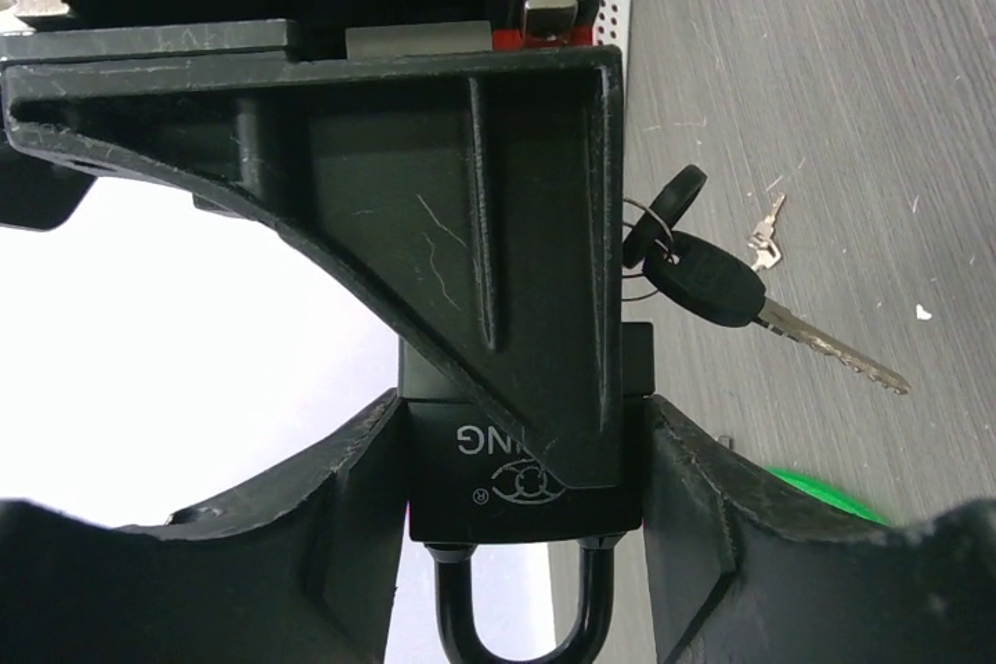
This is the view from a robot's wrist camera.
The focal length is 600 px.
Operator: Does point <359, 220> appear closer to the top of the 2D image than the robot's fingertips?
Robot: yes
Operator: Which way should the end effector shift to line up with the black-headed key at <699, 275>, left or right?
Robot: right
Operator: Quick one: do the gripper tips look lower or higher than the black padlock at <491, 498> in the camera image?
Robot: higher
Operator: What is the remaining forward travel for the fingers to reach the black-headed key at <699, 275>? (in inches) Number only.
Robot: 0.5
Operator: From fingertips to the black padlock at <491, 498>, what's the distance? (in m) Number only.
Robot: 0.029
